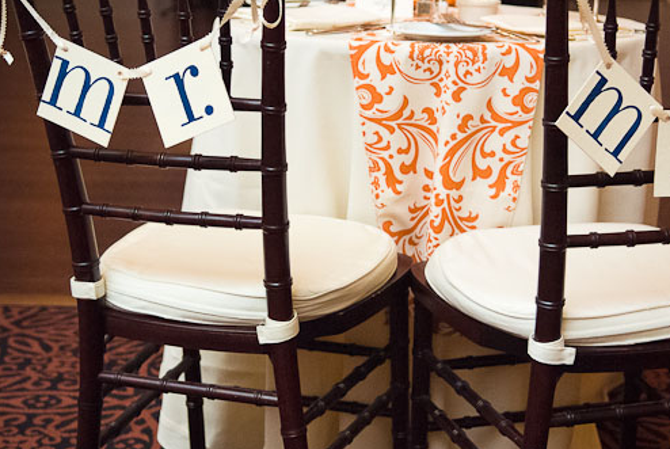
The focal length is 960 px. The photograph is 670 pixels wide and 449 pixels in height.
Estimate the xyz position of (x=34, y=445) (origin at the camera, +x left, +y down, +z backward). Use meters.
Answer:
(0.57, 0.42, -1.87)

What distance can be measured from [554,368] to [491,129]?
19.4 inches

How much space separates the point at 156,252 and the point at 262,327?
229mm

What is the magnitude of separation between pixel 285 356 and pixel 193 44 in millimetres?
431

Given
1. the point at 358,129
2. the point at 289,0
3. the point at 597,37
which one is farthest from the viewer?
the point at 289,0

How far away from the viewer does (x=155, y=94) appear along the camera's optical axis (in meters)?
1.15

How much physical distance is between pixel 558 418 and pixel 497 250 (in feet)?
0.95

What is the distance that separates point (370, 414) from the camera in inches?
59.2

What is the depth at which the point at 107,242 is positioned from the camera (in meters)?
2.90

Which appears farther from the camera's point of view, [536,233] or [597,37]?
[536,233]

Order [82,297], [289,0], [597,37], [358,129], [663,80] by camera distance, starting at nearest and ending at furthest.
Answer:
[597,37] < [82,297] < [358,129] < [289,0] < [663,80]

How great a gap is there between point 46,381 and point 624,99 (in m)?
1.48

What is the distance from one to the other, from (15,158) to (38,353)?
1.66m

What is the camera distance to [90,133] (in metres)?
1.19

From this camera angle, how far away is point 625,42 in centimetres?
159

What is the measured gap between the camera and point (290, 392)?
51.6 inches

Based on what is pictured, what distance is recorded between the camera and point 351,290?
137 cm

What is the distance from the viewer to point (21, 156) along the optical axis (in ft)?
12.2

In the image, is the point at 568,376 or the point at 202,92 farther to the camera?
the point at 568,376

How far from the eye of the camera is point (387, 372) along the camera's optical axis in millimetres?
1681

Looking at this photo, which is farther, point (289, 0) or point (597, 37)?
point (289, 0)

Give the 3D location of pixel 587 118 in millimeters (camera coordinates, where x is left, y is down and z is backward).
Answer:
(-286, -120, -1075)

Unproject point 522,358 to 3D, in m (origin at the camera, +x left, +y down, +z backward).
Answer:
(-0.29, 0.21, -1.48)
